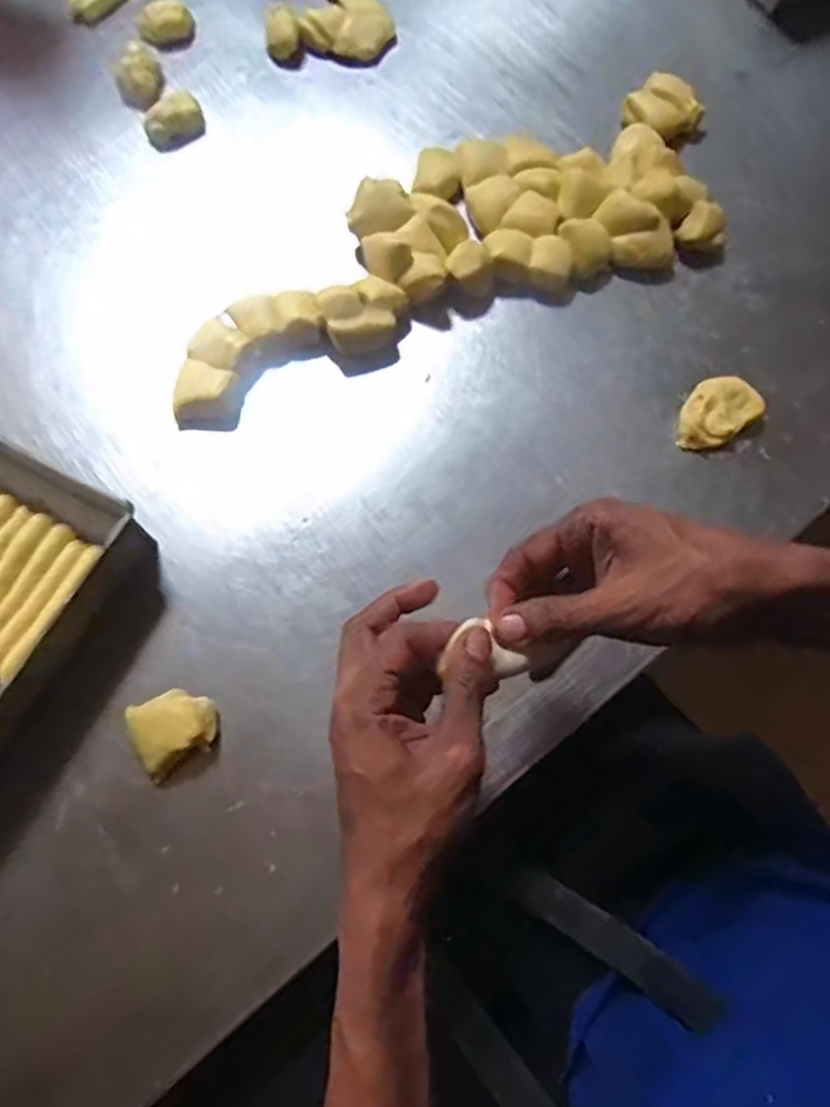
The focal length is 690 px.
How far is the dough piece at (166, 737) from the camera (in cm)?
43.7
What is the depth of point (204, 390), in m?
0.516
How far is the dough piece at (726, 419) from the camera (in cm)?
51.8
